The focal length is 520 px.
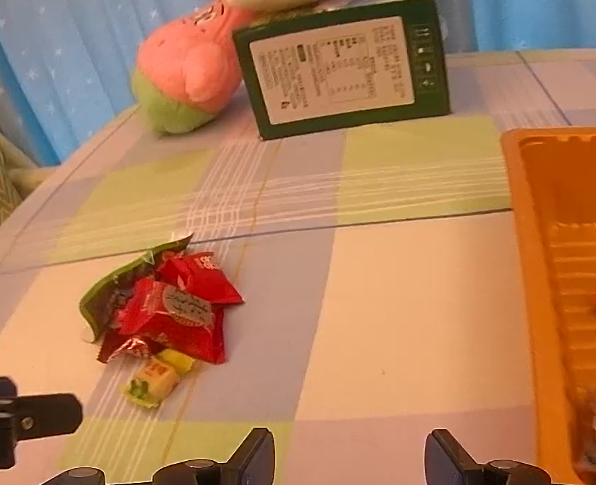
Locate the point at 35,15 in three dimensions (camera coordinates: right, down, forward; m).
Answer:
(-0.671, -0.594, 1.149)

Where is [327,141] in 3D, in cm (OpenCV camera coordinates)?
(2.9, -10.2, 53.4)

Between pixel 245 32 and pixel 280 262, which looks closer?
pixel 280 262

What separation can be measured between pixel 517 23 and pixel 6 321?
0.817 metres

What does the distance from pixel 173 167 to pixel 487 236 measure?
0.365m

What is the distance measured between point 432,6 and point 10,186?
1.193 meters

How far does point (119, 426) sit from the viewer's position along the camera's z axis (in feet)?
0.994

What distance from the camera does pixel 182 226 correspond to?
0.473 metres

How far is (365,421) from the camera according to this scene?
0.866 ft

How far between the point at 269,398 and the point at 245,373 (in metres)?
0.027

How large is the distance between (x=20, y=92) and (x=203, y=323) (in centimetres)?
135.3

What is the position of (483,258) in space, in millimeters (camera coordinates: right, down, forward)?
(124, 9, 342)

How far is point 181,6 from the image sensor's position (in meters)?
0.932

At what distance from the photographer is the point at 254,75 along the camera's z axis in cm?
53.8

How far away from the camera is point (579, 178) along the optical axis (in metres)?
0.328

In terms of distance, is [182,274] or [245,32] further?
[245,32]

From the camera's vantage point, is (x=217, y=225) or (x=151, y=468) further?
(x=217, y=225)

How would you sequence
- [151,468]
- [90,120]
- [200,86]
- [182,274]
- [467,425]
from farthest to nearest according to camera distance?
[90,120], [200,86], [182,274], [151,468], [467,425]

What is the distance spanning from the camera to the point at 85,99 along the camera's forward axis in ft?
4.184

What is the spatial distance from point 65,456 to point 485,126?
457mm

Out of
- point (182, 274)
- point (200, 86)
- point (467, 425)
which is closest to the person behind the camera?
point (467, 425)

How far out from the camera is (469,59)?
2.196 feet

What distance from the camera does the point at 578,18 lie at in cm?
68.9
